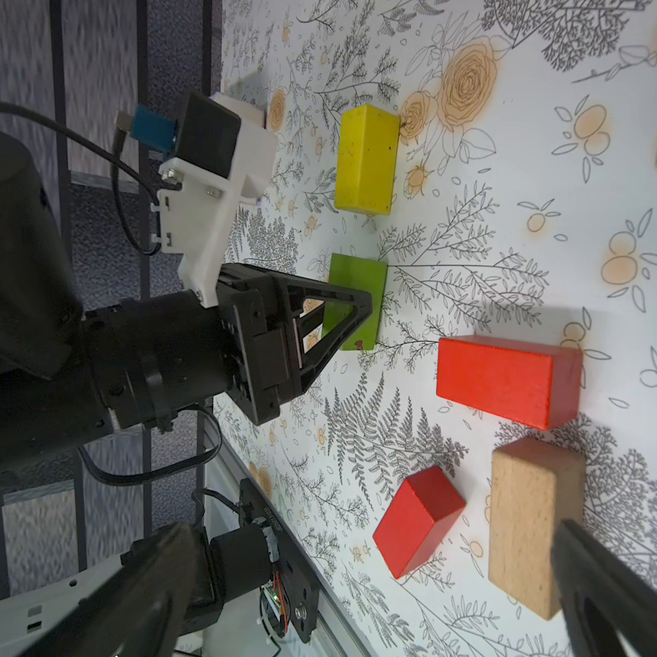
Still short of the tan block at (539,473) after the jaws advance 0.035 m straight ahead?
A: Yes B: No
A

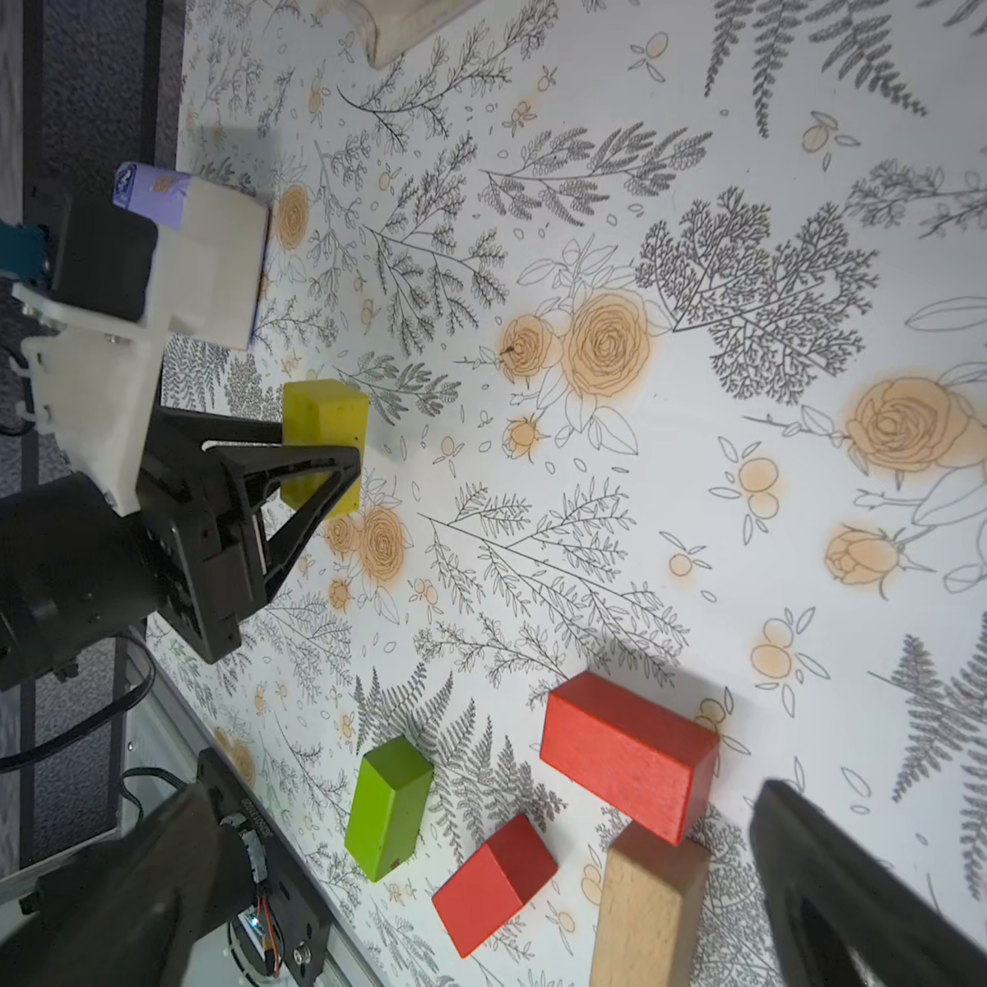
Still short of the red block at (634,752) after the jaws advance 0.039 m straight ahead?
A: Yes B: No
A

